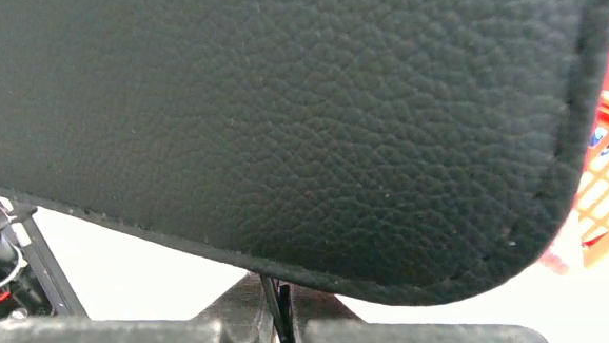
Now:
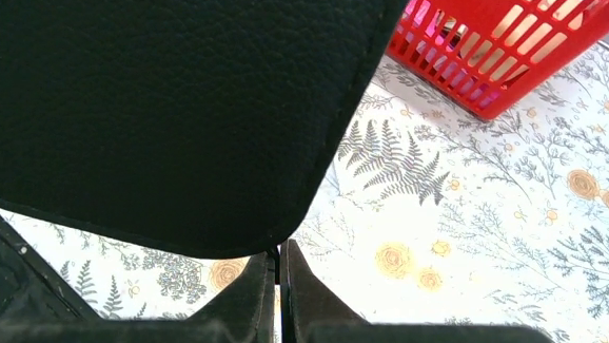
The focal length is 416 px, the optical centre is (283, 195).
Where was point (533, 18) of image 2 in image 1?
[604, 185]
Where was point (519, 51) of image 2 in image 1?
[594, 214]
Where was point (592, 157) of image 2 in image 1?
out of view
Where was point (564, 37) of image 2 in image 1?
out of view
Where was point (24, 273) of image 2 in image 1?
out of view
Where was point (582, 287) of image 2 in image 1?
out of view
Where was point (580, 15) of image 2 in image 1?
out of view
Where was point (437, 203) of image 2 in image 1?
out of view
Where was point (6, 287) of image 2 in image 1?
out of view
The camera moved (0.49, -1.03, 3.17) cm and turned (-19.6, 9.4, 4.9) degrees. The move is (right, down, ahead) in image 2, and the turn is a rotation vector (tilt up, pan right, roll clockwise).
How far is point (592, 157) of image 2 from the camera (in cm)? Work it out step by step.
Same point in image 1: out of view, so can't triangulate
Depth ≈ 51.1 cm
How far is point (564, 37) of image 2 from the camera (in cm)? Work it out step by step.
Same point in image 1: out of view, so can't triangulate
Depth ≈ 37.3 cm
